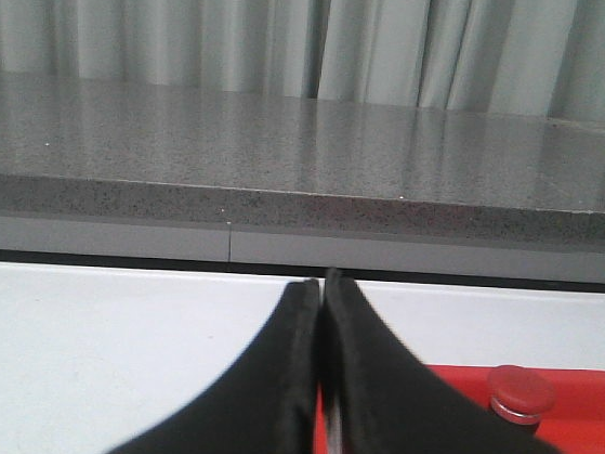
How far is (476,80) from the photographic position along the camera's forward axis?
3.868 ft

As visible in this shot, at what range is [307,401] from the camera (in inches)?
3.12

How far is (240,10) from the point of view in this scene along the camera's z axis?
1089 millimetres

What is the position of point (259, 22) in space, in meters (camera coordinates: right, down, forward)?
(-0.094, -0.443, 1.129)

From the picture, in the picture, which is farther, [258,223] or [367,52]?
[367,52]

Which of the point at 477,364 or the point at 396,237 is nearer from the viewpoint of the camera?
the point at 477,364

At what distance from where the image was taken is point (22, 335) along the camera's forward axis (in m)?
0.461

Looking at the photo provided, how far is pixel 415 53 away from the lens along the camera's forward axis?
1135 mm

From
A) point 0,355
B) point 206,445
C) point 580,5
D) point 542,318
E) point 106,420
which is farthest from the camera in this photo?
point 580,5

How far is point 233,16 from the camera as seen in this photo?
1.092 m

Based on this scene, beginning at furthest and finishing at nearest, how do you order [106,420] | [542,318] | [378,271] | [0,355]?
[378,271] → [542,318] → [0,355] → [106,420]

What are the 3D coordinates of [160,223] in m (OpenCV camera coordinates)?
(-0.148, -0.004, 0.562)

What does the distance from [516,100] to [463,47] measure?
0.597ft

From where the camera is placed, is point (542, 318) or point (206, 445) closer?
point (206, 445)

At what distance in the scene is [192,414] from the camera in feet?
0.231

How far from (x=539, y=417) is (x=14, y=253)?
0.523 metres

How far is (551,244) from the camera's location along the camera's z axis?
0.575 metres

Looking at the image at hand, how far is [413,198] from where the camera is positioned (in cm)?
55.7

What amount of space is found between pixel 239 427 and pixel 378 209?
1.623ft

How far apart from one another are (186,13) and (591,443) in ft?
3.421

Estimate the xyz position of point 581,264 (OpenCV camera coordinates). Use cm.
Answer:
(31.5, 4.3, 59.7)

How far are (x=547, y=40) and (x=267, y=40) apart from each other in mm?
615

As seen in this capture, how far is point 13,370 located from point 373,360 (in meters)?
0.416
